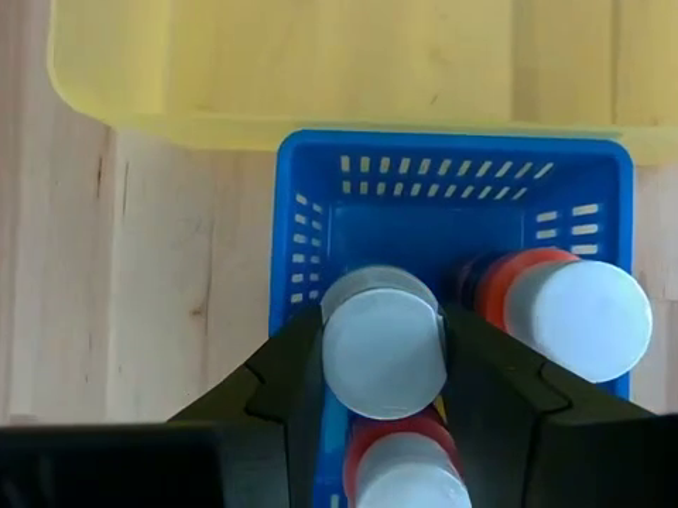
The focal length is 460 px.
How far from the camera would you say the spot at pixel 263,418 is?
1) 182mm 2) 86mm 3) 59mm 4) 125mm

3)

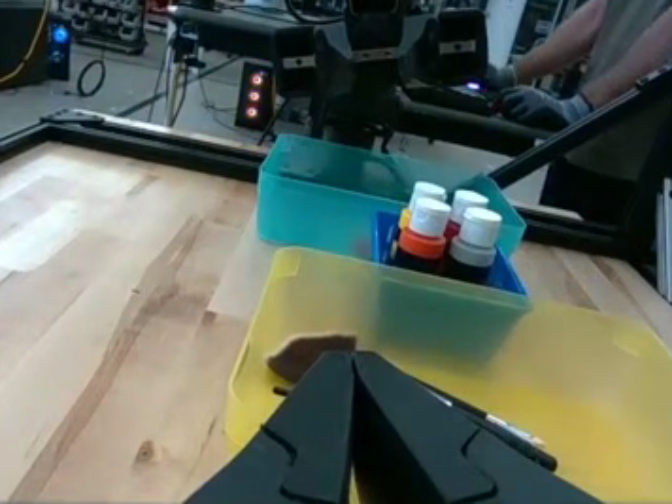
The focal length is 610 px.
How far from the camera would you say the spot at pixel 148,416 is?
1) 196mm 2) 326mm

2)

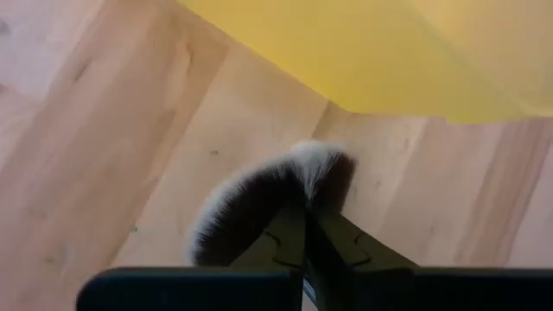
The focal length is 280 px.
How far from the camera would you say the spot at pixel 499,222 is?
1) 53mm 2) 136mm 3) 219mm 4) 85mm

2)

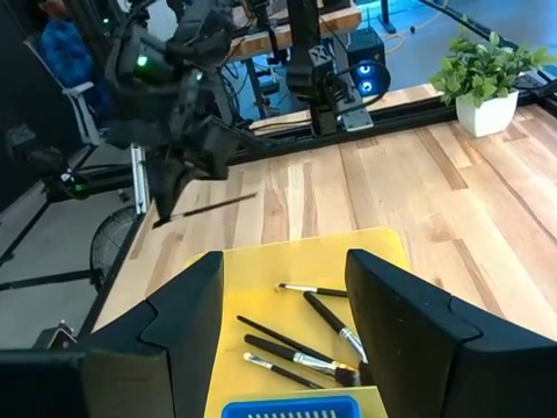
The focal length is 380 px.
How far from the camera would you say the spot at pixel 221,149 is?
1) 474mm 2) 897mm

1)

